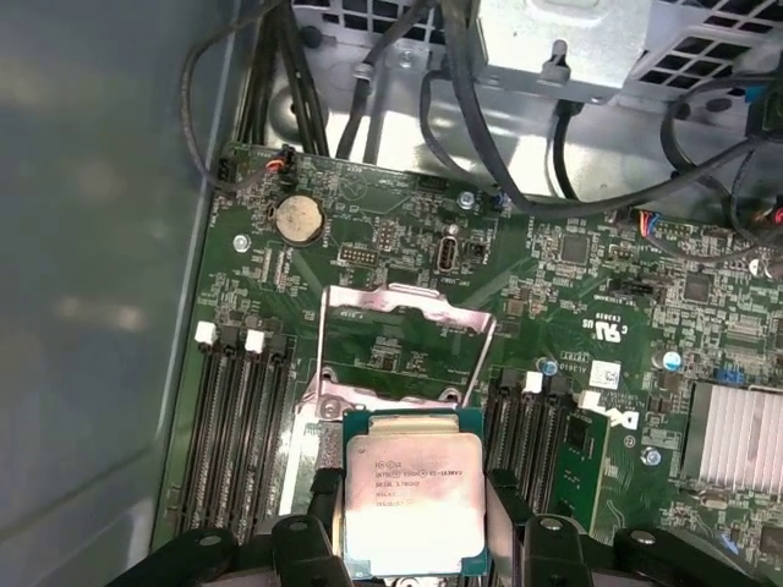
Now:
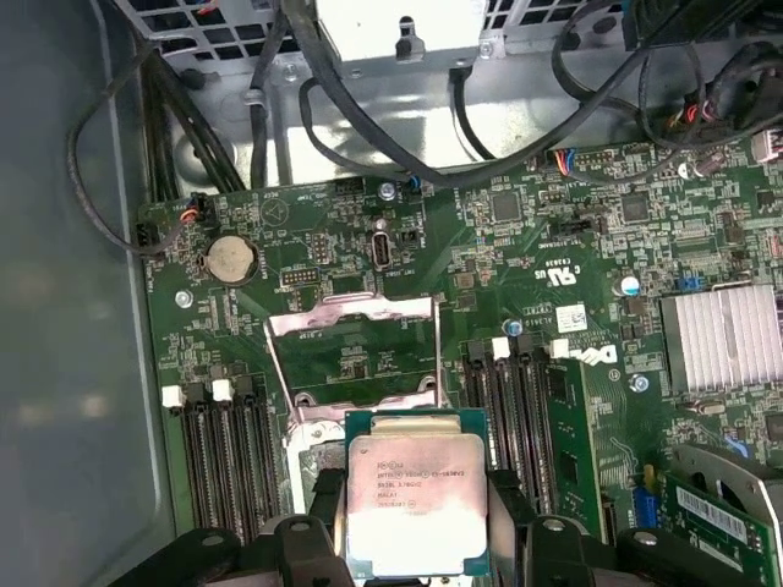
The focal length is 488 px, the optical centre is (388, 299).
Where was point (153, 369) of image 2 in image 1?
[191, 301]
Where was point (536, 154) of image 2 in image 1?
[619, 208]
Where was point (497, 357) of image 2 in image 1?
[526, 390]
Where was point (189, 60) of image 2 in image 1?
[315, 18]
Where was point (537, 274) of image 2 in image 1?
[585, 323]
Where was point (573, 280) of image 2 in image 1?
[617, 339]
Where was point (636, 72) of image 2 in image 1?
[739, 159]
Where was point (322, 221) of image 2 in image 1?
[395, 210]
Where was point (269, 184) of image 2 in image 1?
[354, 158]
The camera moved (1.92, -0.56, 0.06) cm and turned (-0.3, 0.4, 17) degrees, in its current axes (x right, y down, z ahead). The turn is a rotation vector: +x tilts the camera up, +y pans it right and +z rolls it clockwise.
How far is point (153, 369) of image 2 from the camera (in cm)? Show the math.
Match in image 1: (191, 301)
Lens distortion: small
Without the rotation = (191, 301) rotated by (0.3, -0.4, -17) degrees = (196, 357)
Shift in x = 196 − 153 = 43 px
Pixels from centre = 196 − 388 = -192 px
Depth = (focal length × move right − pixels from centre × move ahead) ÷ shift = (488 × 1.92 − (-192) × 0.06) ÷ 43 = (936.96 − (-11.52)) ÷ 43 = 948.48 ÷ 43 = 22.1 cm
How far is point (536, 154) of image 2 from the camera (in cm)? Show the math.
Match in image 1: (619, 208)
Lens distortion: small
Without the rotation = (619, 208) rotated by (0.3, -0.4, -17) degrees = (578, 143)
Shift in x = 578 − 536 = 42 px
Pixels from centre = 578 − 388 = 190 px
Depth = (focal length × move right − pixels from centre × move ahead) ÷ shift = (488 × 1.92 − 190 × 0.06) ÷ 42 = (936.96 − 11.4) ÷ 42 = 925.56 ÷ 42 = 22.0 cm
